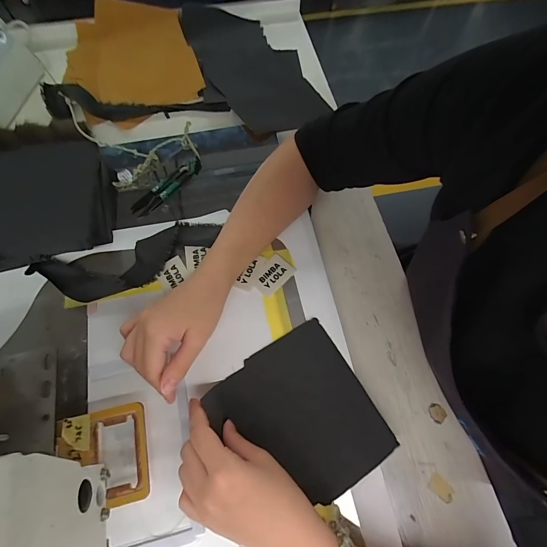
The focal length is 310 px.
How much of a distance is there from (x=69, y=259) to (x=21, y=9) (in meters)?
2.328

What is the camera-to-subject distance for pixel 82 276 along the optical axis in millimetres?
355

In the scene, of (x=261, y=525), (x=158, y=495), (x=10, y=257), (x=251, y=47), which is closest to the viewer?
(x=261, y=525)

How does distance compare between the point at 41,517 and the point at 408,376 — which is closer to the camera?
the point at 41,517

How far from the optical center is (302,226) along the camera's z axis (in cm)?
39.4

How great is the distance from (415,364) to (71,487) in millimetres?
335

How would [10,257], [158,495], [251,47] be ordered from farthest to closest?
[251,47]
[10,257]
[158,495]

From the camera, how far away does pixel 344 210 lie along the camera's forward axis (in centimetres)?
42.7

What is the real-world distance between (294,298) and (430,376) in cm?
17.9

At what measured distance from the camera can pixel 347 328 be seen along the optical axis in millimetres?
370

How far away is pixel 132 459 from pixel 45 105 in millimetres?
502

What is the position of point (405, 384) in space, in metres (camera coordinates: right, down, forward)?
(0.151, 0.126, 0.351)

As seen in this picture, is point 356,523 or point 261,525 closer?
point 261,525

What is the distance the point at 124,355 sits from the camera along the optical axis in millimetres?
298

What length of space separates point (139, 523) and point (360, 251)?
37.2 centimetres

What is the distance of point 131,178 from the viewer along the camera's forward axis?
0.408m

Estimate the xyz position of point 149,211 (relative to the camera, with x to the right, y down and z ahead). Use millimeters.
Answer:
(-161, -81, 400)

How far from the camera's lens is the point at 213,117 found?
49.0 centimetres

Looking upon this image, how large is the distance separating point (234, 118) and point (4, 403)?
1.456 feet

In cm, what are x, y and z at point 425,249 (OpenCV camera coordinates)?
(15.0, -2.3, 30.3)

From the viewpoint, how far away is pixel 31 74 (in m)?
0.476

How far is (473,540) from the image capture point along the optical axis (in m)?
0.299
